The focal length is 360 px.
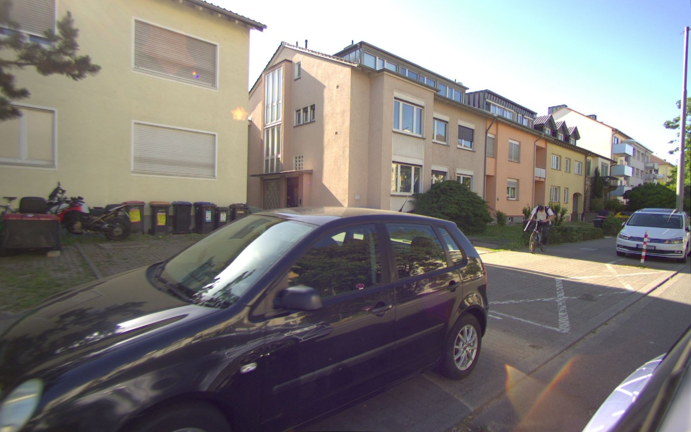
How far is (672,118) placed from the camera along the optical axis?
75.5 feet

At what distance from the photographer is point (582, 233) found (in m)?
17.7

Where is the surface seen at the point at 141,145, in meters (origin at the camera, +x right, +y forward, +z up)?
(-6.48, 11.64, 2.08)

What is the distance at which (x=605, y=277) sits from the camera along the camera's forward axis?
824 cm

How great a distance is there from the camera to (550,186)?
3332cm

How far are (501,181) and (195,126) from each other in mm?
22571

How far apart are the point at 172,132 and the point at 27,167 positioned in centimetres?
400

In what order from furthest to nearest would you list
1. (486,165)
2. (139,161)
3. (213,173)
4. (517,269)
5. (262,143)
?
1. (486,165)
2. (262,143)
3. (213,173)
4. (139,161)
5. (517,269)

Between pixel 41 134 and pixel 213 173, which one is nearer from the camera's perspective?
pixel 41 134

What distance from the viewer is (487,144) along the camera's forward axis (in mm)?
25757

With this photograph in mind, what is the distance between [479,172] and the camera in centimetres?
2523

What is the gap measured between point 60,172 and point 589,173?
156ft

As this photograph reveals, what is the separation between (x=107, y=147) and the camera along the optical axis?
35.9 feet

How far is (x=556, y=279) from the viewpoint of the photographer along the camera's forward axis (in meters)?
7.75

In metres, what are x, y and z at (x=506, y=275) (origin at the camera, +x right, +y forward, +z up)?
(3.65, 7.90, -1.34)

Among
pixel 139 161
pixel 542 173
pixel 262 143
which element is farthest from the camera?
pixel 542 173

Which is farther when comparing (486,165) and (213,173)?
(486,165)

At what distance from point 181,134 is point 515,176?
2549cm

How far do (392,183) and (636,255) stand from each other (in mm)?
12243

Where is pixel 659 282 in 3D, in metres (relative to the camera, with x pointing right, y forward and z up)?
(6.95, 7.79, -1.47)

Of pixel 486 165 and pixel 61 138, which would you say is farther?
pixel 486 165

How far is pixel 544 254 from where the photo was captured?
449 inches

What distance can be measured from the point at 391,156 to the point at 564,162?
2652 centimetres
